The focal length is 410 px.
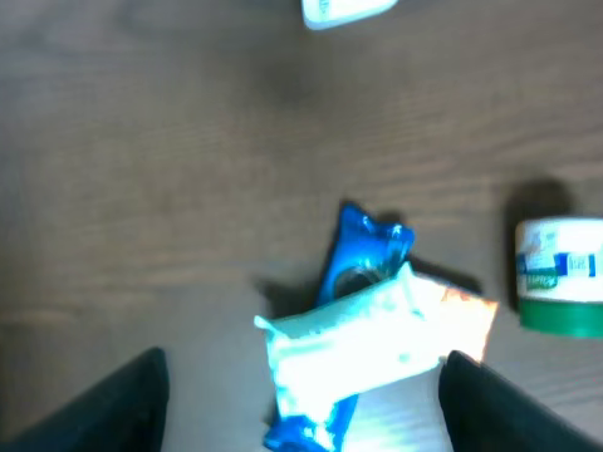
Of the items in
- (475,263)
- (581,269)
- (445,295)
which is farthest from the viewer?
(475,263)

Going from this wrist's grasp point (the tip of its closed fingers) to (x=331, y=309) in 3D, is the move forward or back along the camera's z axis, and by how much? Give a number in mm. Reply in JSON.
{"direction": "forward", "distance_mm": 202}

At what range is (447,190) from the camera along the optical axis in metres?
0.345

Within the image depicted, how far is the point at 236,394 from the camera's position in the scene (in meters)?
0.337

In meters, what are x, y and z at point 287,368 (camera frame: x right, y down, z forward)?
(-0.011, 0.103, 0.295)

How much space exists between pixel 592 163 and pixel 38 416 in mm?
410

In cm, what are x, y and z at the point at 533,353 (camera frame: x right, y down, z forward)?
(19.1, 10.5, 33.4)

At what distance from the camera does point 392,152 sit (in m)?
0.348

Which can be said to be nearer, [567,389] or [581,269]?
[581,269]

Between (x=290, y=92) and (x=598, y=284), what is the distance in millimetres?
274

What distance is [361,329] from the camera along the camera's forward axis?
285mm

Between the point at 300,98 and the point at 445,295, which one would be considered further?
the point at 300,98

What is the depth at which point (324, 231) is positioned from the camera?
346 mm

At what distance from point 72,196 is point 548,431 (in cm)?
38.0

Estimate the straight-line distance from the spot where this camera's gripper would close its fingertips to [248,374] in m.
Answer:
0.263

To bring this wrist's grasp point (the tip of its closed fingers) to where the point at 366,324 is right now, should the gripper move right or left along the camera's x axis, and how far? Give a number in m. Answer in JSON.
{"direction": "right", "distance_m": 0.046}

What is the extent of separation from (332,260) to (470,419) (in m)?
0.240

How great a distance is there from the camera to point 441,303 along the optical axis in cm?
31.4

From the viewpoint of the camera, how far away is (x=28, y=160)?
358mm

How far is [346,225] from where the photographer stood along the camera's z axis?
331 millimetres

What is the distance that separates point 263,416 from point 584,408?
0.264m

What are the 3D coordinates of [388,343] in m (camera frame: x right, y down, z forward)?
(0.062, 0.084, 0.292)

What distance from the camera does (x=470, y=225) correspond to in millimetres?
342

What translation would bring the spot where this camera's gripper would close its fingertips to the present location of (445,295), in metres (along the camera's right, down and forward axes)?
(0.112, 0.020, 0.219)

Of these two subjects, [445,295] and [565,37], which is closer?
[445,295]

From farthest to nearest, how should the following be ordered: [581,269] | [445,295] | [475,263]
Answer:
[475,263]
[445,295]
[581,269]

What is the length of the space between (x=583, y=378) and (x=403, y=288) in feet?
0.603
